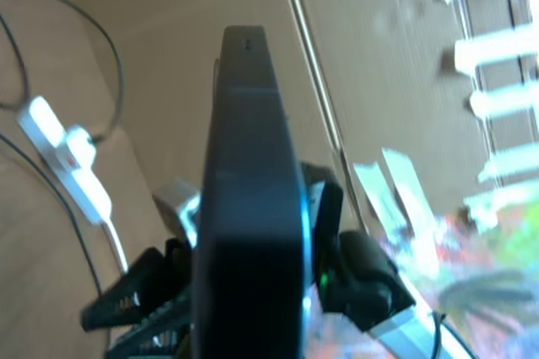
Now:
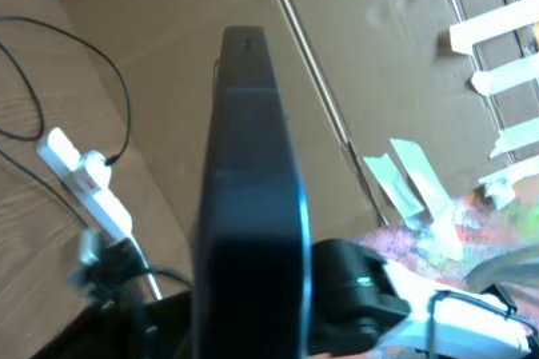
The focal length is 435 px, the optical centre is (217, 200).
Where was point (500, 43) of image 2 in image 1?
[503, 66]
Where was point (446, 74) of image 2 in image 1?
[446, 91]
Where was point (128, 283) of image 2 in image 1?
moved
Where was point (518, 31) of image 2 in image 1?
[522, 57]
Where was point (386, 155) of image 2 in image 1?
[376, 165]
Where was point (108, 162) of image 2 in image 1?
[93, 141]
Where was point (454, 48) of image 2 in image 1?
[457, 66]
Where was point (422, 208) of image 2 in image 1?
[405, 223]
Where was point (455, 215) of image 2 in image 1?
[436, 233]
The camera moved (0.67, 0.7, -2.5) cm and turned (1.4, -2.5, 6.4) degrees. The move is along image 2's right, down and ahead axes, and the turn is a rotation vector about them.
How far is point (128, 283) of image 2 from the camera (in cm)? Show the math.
In image 1: it moved, so can't triangulate
Depth ~ 30.4 cm
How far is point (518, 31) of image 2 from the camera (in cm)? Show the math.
In image 1: (522, 57)
Lens distortion: small
Without the rotation = (522, 57) rotated by (-1.4, 2.5, -6.4) degrees = (530, 30)
Parallax in x = 530 - 518 = 12 px
Pixels from centre = 530 - 217 = 313 px
Depth = (focal length * move right - pixels from centre * move ahead) / parallax = (435 * 0.67 - 313 * (-2.5)) / 12 = (291.45 - (-782.5)) / 12 = 1073.95 / 12 = 89.5 cm
